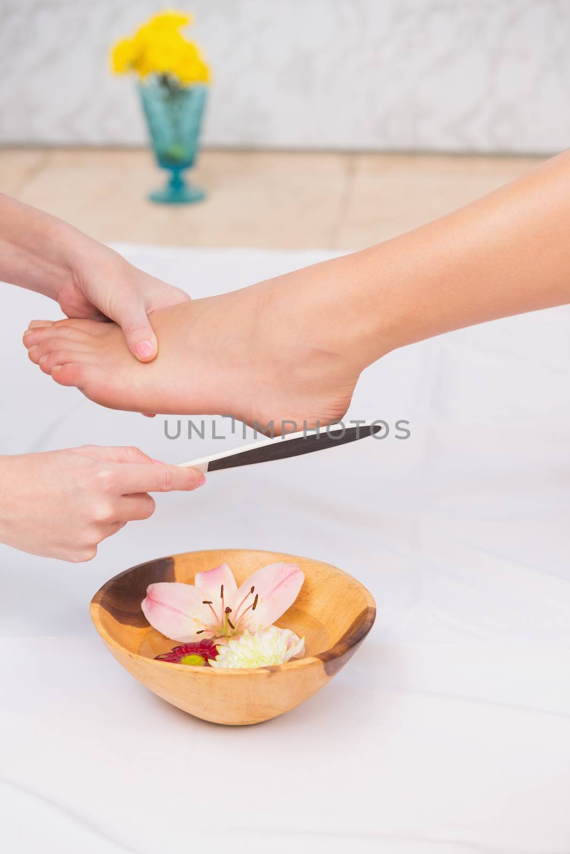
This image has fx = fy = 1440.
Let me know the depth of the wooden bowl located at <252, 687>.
Roughly 94.5 cm from the viewpoint.

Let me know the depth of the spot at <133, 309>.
Roughly 134.5 cm from the viewpoint.

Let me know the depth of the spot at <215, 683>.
Roughly 94.2 cm from the viewpoint.

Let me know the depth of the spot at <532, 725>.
Roughly 100.7 cm from the viewpoint.

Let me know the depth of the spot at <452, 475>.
Roughly 133.3 cm from the viewpoint.

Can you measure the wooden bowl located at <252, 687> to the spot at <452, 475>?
About 44.5 cm.

